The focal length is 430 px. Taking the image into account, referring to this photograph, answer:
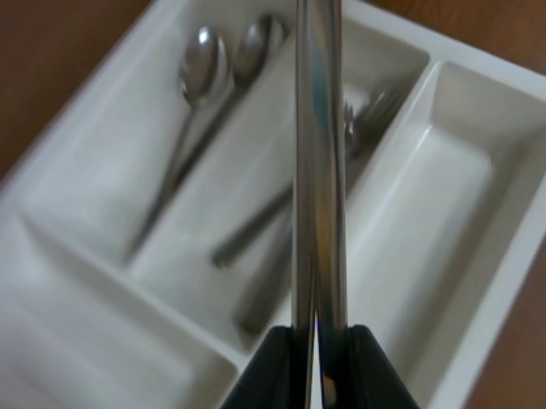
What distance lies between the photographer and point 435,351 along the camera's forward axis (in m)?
0.264

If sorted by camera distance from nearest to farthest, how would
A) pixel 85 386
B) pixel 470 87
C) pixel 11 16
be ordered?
1. pixel 470 87
2. pixel 85 386
3. pixel 11 16

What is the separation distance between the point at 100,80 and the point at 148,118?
47 mm

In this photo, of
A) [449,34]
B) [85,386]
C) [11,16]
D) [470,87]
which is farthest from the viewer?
[11,16]

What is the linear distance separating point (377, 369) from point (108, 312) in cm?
30.4

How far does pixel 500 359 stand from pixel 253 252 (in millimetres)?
186

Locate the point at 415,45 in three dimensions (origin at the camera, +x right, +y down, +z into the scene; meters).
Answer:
(0.102, -0.114, 0.293)

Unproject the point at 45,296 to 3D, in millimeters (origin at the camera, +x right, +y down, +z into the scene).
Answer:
(-172, 70, 347)

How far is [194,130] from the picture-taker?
360 mm

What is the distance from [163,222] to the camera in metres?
0.293

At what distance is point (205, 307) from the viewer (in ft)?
1.037

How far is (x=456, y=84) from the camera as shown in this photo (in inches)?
11.44

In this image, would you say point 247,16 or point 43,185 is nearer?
point 43,185

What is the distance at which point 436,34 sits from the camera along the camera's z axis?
29.1cm

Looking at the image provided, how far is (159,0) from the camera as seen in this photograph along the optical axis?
1.144 feet

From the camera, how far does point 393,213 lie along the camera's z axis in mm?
306

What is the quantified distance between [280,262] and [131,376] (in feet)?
0.430

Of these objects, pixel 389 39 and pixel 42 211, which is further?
pixel 42 211

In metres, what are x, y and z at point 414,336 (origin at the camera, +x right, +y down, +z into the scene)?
(0.095, 0.089, 0.279)

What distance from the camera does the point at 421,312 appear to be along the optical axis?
0.283m

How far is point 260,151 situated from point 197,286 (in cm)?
11.3

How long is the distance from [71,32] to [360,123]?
293 mm

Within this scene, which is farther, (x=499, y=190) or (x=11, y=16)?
(x=11, y=16)
